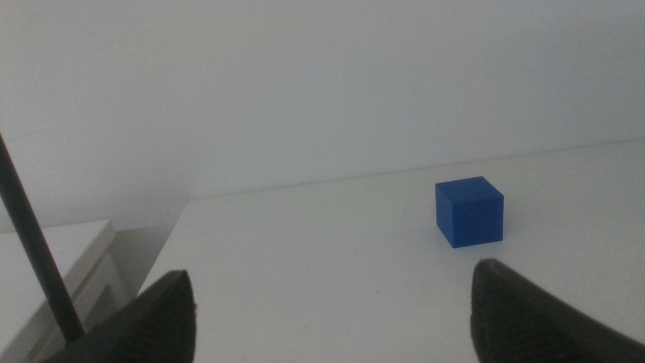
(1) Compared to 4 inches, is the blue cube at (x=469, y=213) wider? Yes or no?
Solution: No
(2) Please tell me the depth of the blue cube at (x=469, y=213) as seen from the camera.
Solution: Roughly 0.425 metres.
